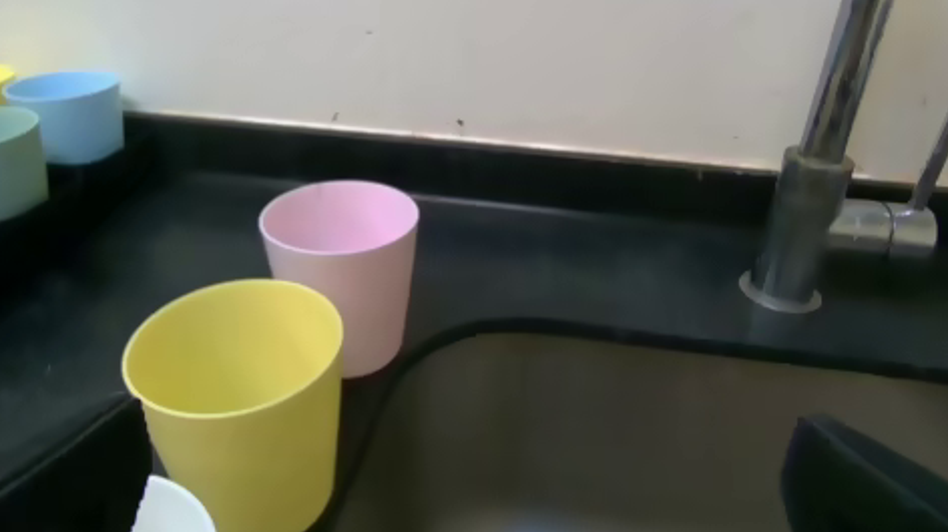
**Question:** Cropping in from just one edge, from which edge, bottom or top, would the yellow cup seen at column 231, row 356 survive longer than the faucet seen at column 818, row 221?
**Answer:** top

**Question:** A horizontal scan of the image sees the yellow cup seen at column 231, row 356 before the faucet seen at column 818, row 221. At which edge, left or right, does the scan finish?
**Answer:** right

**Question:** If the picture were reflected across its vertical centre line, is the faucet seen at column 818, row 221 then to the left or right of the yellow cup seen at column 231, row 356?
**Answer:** left

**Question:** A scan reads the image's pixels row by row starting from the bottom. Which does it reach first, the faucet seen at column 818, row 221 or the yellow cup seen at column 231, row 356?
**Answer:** the yellow cup

